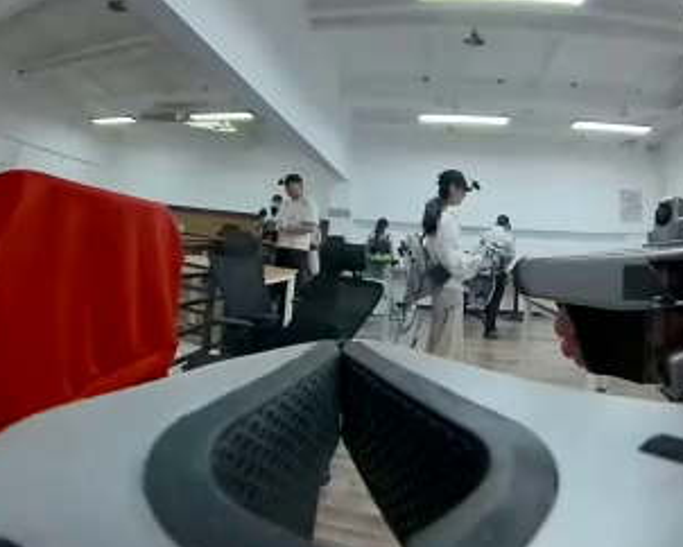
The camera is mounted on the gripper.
Query: Work out how far the spot at x=505, y=170 is from the camera's viewpoint. Roughly is fine.
Result: 5.3 meters
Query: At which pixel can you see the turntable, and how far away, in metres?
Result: The camera can't see the turntable from here.
Query: The red garment: more than 0.1 meters from the lens or not?
Result: yes
Query: depth of the spot at x=107, y=252
Roughly is fine.
Result: 0.4 meters
